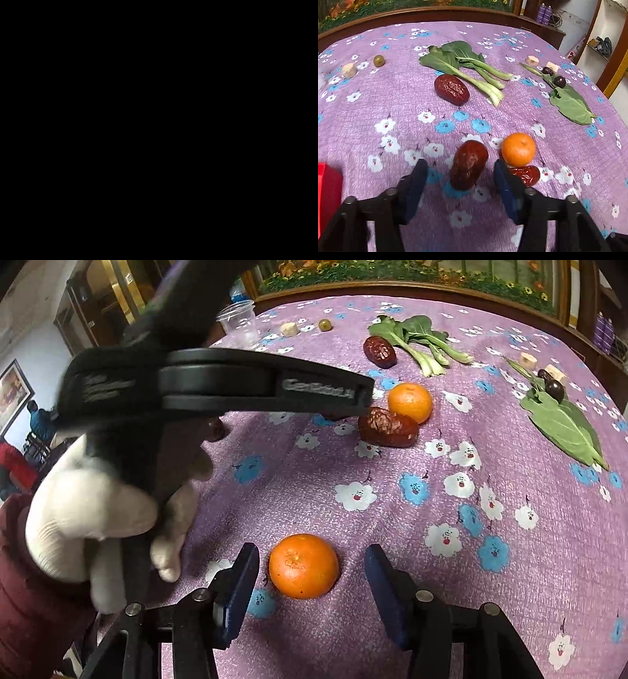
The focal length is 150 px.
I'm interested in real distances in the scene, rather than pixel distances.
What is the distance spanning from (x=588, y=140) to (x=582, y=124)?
0.035 metres

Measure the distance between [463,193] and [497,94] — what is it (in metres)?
0.142

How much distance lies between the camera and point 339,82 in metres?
0.192

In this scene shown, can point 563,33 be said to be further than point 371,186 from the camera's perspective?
Yes

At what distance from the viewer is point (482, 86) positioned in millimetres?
210

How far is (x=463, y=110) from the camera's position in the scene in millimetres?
192

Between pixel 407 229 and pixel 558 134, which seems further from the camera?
pixel 558 134

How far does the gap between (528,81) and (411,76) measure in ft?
0.677

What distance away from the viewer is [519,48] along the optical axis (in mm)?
387

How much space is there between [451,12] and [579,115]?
44.93 inches

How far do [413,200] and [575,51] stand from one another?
1578 mm

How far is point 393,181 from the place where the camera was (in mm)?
123

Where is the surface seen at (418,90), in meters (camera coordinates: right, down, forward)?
(-0.079, -0.052, 0.204)

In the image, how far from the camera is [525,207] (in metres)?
0.071

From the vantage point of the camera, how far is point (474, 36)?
38.6 cm

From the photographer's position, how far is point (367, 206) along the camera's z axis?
0.192 ft

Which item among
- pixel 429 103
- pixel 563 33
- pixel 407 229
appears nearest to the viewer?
pixel 407 229

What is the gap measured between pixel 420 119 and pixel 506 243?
0.165 metres

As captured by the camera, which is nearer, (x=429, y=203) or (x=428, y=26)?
(x=429, y=203)

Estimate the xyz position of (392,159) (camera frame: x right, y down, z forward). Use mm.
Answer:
(-83, 36, 136)

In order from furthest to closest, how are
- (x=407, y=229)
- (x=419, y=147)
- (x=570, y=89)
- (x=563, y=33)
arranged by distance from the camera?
(x=563, y=33)
(x=570, y=89)
(x=419, y=147)
(x=407, y=229)

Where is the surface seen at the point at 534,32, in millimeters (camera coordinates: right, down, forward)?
(616, -892, 1153)

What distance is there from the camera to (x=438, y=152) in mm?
151
